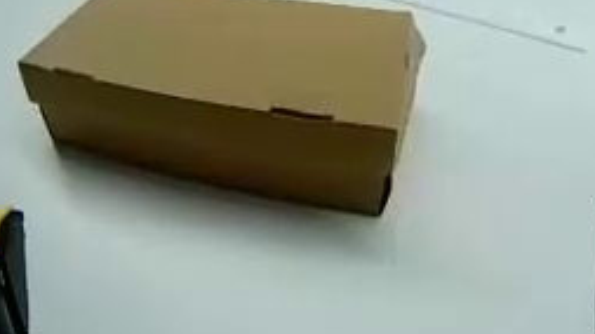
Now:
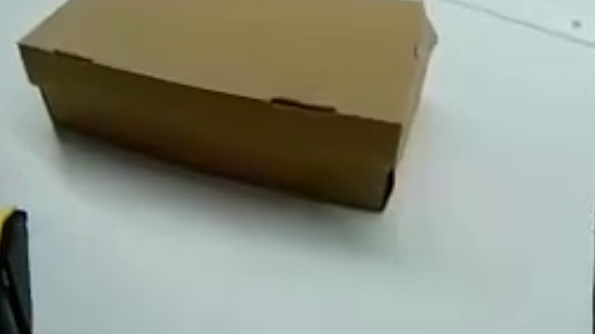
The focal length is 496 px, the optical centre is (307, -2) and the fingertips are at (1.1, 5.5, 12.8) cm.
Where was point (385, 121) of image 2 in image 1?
[382, 127]
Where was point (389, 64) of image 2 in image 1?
[381, 74]
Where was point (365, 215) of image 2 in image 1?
[363, 219]
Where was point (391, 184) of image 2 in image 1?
[388, 189]
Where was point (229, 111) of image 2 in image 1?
[227, 123]
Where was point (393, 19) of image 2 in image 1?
[383, 31]
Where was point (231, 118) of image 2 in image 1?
[230, 130]
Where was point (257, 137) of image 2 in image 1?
[256, 147]
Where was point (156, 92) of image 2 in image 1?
[154, 107]
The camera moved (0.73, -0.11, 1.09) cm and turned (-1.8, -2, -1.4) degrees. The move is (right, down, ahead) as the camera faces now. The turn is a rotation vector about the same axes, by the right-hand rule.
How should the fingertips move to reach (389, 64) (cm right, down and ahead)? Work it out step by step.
In image 1: (381, 74)
Lens distortion: small
Without the rotation = (381, 74) rotated by (1.8, 2, 1.4) degrees = (397, 61)
Disparity in x = 397 - 389 = 8 px, too small to triangulate
Estimated depth: about 33.0 cm
Right of the camera = (x - centre x) * depth / focal length = (389 - 307) * 33.0 / 496 = 5.5 cm
Down from the camera = (y - centre y) * depth / focal length = (64 - (-2)) * 33.0 / 496 = 4.4 cm
From the fingertips = (right, down, depth) - fingertips = (5.5, 4.4, 33.0) - (1.1, 5.5, 12.8) = (4.4, -1.1, 20.2) cm
Between the fingers? no
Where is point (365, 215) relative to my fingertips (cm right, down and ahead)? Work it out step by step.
In image 1: (363, 219)
Lens distortion: too large to triangulate
Estimated depth: about 32.3 cm
Right of the camera: about 4.1 cm
Down from the camera: about 15.2 cm
From the fingertips = (right, down, depth) - fingertips = (4.1, 15.2, 32.3) - (1.1, 5.5, 12.8) = (3.0, 9.7, 19.5) cm
Between the fingers? no
